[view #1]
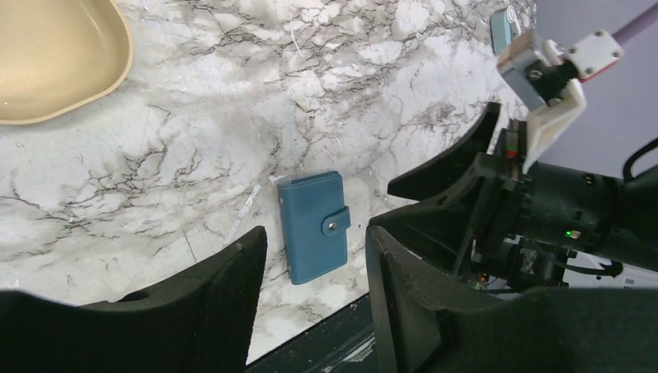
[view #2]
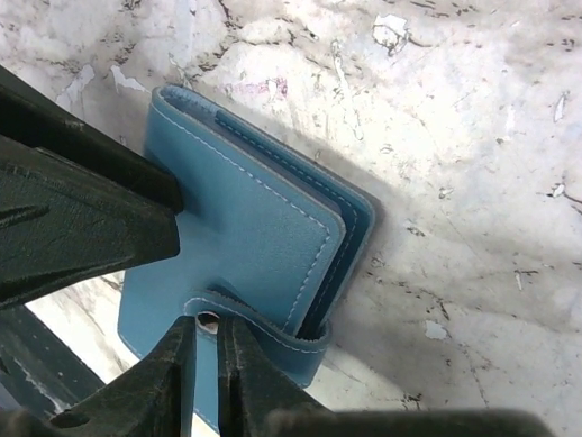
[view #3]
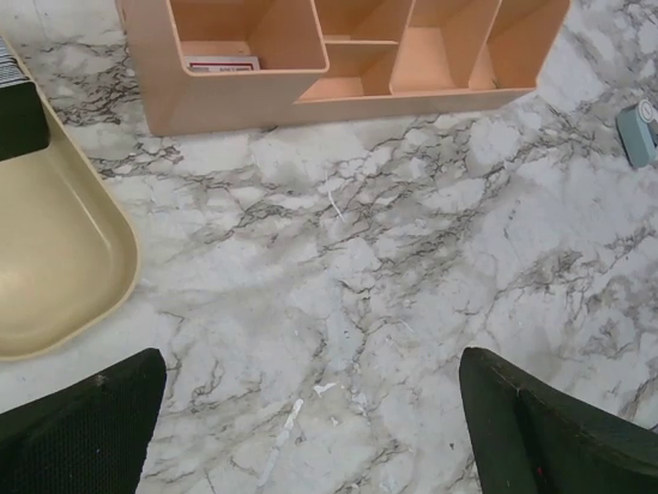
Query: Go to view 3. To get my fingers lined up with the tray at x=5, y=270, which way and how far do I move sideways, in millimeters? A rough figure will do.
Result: Best guess: 170 millimetres to the left.
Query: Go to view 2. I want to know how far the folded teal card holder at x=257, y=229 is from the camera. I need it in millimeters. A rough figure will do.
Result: It's 133 millimetres away.
